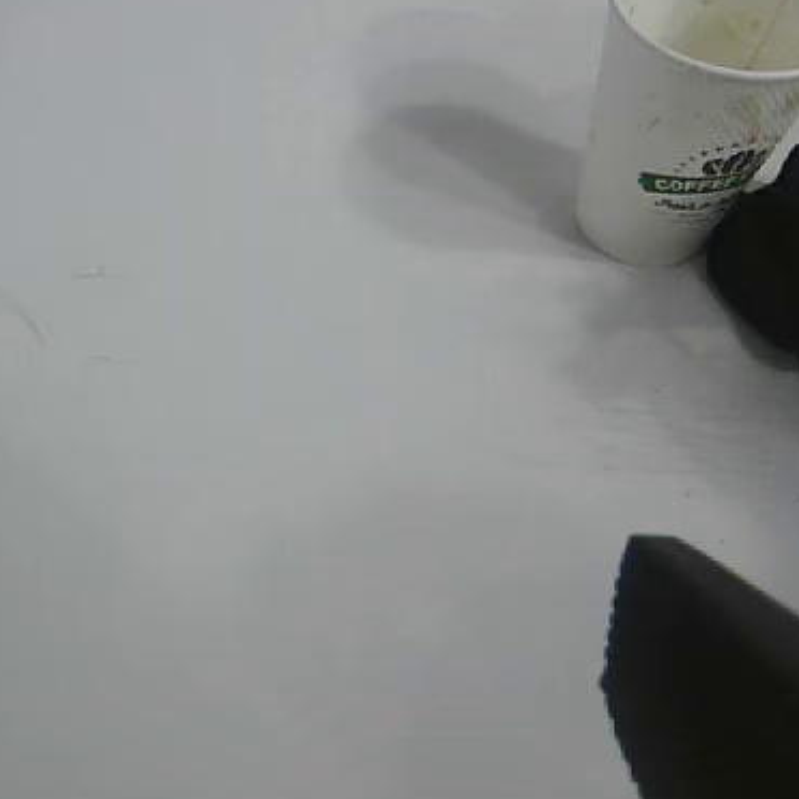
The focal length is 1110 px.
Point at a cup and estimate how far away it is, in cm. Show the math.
Position in the image: (729, 24)
Endpoints: (607, 23), (770, 150)
Apparent size = √((770 - 607)² + (150 - 23)²) = 207 px
Physical size ≈ 7.6 cm
Depth = focal length × physical size / apparent size = 1110 × 7.6 / 207 = 40.8 cm
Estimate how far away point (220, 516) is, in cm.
40.6
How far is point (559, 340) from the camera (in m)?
0.455
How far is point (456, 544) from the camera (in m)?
0.400
